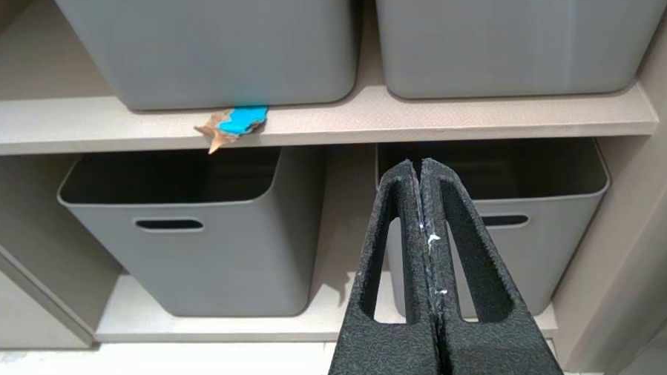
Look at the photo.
Can you tell how far the spot at 194,60 is from the camera? Answer in m.
0.432 m
how far away is the spot at 194,60 from the spot at 38,119
Answer in m.
0.192 m
Give me the range from the camera to the spot at 350,209. Answer in m.
0.901 m
The spot at 38,119 nearer to the lens than the spot at 283,372?
yes
Tell me if the spot at 638,55 is nearer to the camera than 0.5 m.
yes
